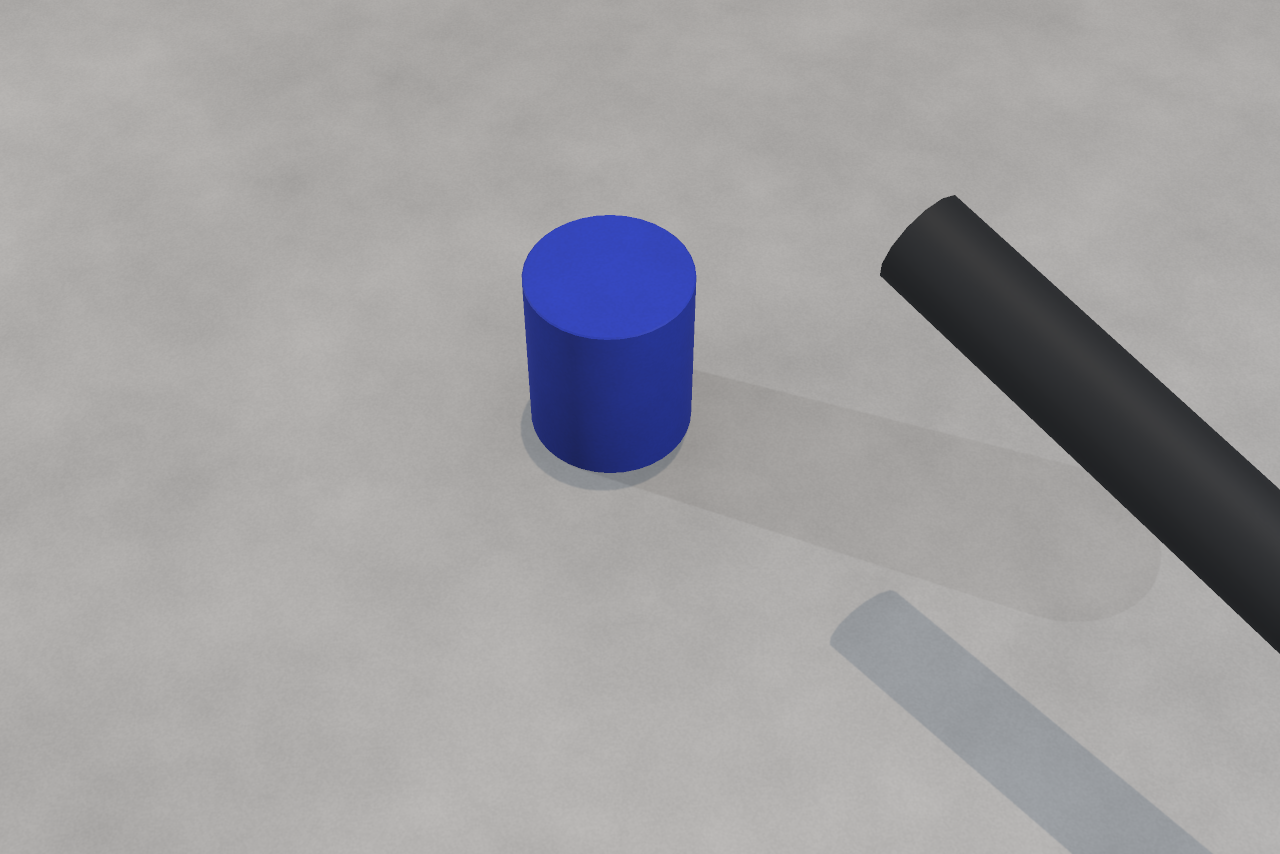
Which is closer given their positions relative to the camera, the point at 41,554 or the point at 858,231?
the point at 41,554

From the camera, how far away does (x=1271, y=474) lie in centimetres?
45.5

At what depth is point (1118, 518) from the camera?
446 millimetres

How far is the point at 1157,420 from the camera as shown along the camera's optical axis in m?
0.317

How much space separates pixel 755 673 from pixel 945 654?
4.6 centimetres

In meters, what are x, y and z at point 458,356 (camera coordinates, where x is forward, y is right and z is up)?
(0.481, -0.050, 0.019)

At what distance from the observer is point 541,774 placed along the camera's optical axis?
0.399m

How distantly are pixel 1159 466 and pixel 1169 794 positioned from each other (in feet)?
0.374

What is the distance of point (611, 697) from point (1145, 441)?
0.150m

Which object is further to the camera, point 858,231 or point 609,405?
point 858,231

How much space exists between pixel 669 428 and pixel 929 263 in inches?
5.08

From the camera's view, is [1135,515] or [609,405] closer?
[1135,515]

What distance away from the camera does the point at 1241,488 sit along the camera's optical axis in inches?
12.28

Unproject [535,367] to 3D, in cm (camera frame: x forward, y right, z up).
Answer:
(43.9, -2.6, 1.5)

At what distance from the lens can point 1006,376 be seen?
1.085ft

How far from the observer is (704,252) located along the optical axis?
507 millimetres

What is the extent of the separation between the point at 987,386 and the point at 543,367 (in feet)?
0.412

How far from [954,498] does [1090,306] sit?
8.3cm

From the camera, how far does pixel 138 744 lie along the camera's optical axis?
40.3 cm

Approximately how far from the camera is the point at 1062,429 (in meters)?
0.326

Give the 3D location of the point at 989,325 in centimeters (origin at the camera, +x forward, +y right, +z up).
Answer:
(33.0, 6.6, 1.9)

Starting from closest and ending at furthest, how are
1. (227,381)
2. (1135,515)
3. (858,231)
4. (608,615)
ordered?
(1135,515) → (608,615) → (227,381) → (858,231)

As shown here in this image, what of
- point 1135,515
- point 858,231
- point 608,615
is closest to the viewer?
point 1135,515
